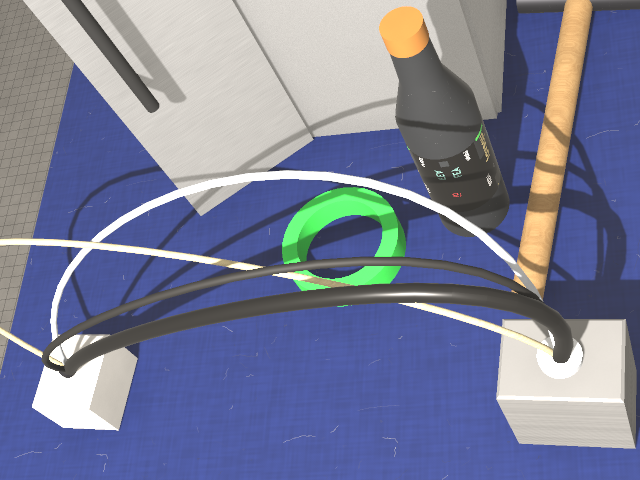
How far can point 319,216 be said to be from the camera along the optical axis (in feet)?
2.921

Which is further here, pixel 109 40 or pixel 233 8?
pixel 233 8

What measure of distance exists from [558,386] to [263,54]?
37.3 cm

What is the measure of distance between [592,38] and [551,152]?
0.142m

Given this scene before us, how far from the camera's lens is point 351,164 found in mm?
927

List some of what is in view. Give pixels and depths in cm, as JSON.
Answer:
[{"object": "bottle", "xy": [443, 127], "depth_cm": 72.8}]

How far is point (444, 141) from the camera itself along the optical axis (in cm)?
73.6

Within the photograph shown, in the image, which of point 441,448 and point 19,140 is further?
point 19,140

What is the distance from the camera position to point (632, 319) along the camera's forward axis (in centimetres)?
76.5

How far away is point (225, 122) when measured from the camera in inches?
34.87

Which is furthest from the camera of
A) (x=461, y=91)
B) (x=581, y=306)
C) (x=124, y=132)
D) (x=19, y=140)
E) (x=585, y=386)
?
(x=19, y=140)

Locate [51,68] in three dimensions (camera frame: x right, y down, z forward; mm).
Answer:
(-604, -386, 2301)

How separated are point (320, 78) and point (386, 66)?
0.200 ft

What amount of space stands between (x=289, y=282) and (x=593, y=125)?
0.952ft

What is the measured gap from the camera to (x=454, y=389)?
0.784m

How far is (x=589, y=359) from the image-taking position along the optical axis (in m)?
0.664

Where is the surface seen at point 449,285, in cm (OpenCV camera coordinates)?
(7.2, 2.5, 56.6)

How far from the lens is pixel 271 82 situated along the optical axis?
2.884ft
